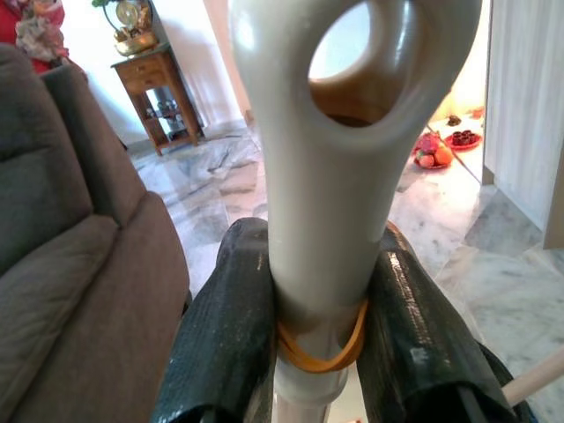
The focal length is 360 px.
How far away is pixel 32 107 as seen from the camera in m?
0.801

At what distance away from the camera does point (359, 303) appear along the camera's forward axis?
2.79 inches

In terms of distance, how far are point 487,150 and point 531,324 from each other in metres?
0.662

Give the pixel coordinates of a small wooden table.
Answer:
[153,83]

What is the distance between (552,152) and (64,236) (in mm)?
1222

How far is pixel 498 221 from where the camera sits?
1.188m

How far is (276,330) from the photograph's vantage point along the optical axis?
0.071 metres

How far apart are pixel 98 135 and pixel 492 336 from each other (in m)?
1.087

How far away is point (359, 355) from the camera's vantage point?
2.87 inches

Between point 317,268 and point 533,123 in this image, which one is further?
point 533,123

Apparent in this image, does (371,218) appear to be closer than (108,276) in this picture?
Yes

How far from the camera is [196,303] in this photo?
0.214 feet

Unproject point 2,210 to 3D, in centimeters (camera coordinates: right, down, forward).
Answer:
(-63.9, 0.2, 80.4)

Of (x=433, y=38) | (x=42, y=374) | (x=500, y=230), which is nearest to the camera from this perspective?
(x=433, y=38)

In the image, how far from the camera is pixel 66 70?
0.865m

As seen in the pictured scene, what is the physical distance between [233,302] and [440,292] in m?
0.037

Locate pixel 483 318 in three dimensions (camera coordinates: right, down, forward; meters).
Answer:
(0.506, 0.280, 0.917)

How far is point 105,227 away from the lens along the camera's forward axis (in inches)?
33.26
